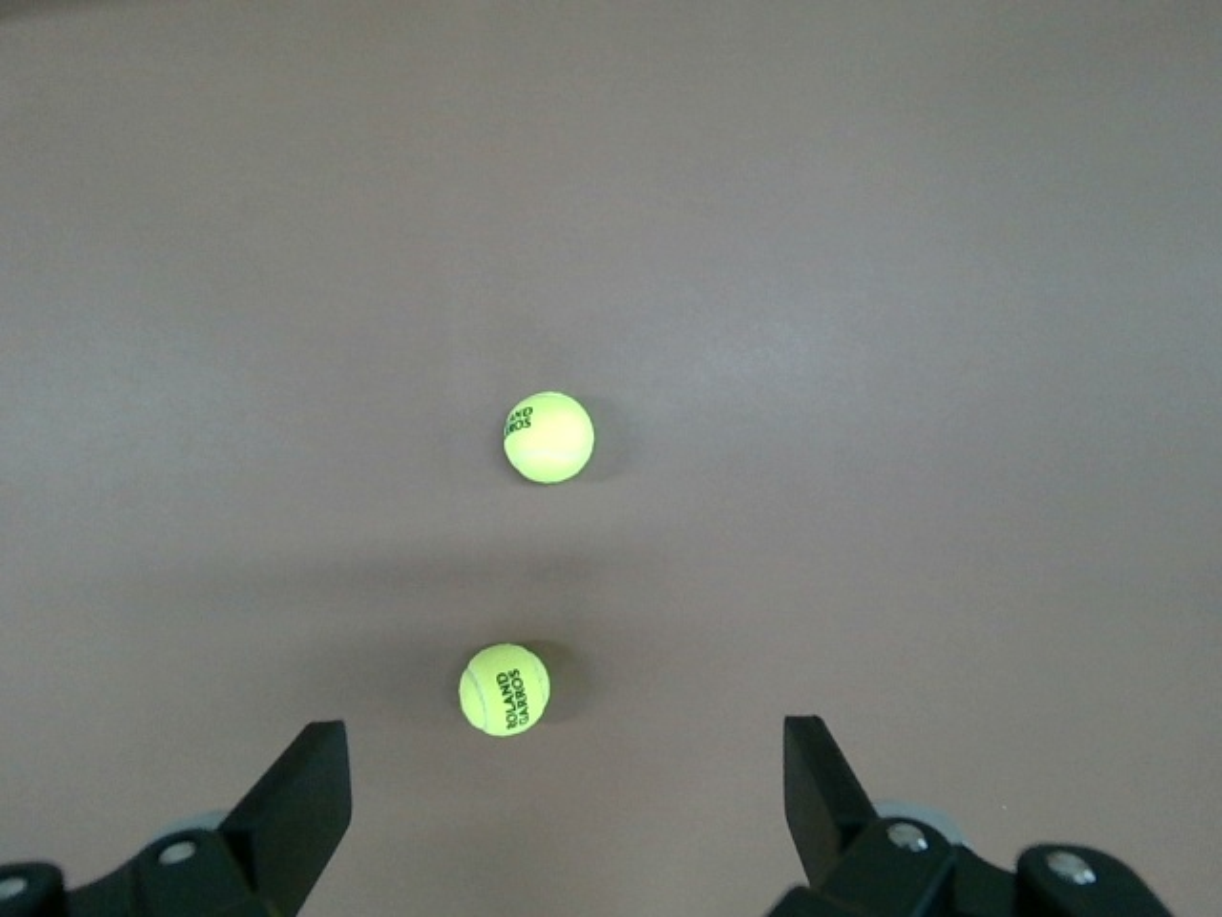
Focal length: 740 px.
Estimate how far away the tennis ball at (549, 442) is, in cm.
54.3
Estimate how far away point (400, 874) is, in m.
0.61
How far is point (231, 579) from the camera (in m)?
0.60
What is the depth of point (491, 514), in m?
0.60
